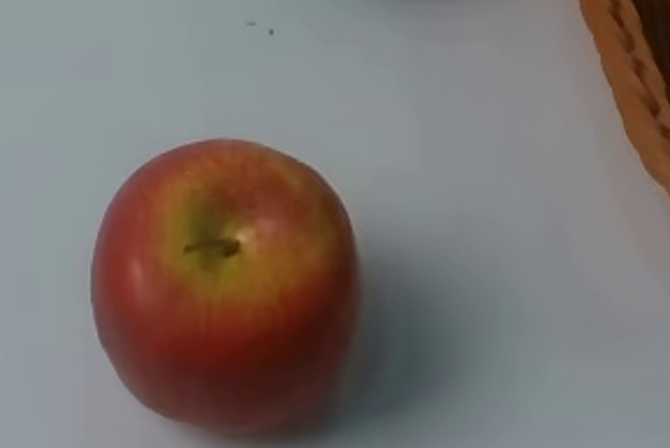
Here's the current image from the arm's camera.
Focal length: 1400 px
Would panning the wrist camera slightly left bring the apple at pixel (226, 279) nearer the image centre?
A. no
B. yes
B. yes
Relative to the basket at pixel (629, 49), is steering to the left a move away from or toward it?
A. away from
B. toward
A. away from
